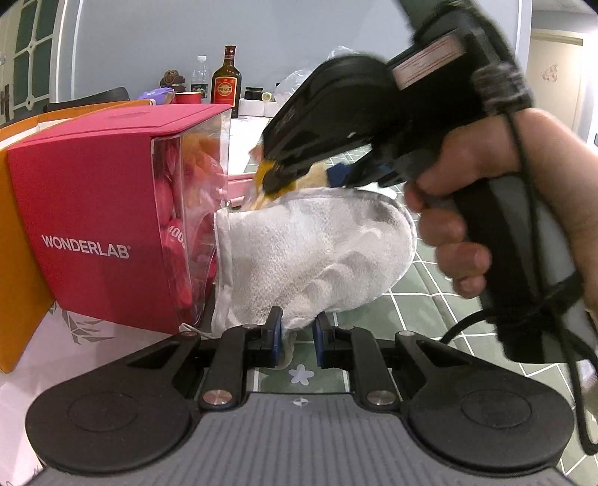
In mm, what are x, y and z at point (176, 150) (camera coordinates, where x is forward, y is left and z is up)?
(103, 51, 41)

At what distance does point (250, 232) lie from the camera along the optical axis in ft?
0.516

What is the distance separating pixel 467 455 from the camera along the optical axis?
0.115ft

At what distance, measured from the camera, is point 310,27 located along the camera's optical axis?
789 millimetres

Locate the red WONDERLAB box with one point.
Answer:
(93, 209)

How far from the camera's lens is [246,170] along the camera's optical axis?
1.303ft

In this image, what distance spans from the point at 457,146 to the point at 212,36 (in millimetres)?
1091

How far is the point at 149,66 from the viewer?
80.2 cm

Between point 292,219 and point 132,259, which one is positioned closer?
point 132,259

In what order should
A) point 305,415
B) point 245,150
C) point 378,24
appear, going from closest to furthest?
point 305,415, point 245,150, point 378,24

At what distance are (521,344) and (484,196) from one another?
0.060 m

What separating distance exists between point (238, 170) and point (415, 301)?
305 millimetres

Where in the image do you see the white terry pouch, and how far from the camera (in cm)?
(318,254), 15.9 cm

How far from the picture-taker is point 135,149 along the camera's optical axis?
8.9cm

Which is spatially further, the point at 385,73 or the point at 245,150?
the point at 245,150

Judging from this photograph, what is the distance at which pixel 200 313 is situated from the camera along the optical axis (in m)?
0.161

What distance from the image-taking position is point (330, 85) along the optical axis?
96 mm

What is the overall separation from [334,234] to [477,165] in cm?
9.6

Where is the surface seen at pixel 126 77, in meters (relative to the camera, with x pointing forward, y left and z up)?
(0.807, 0.702, 0.700)
